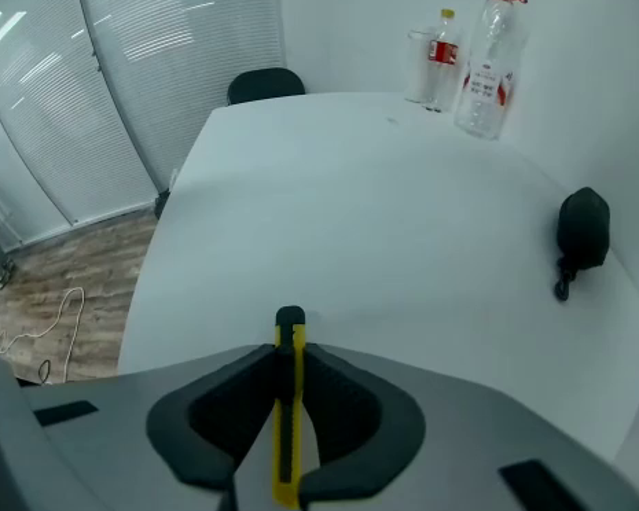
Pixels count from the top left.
For the white table at column 377, row 224 and the spot at pixel column 257, row 151, which is farther from the camera?
A) the white table at column 377, row 224
B) the spot at pixel column 257, row 151
B
Estimate depth: the spot at pixel column 103, row 212.
A) 130.4 centimeters
B) 45.3 centimeters
C) 76.8 centimeters
A
Hey, which is nearer the camera, the spot at pixel column 171, row 92 or the spot at pixel column 470, row 143?
A) the spot at pixel column 470, row 143
B) the spot at pixel column 171, row 92
A
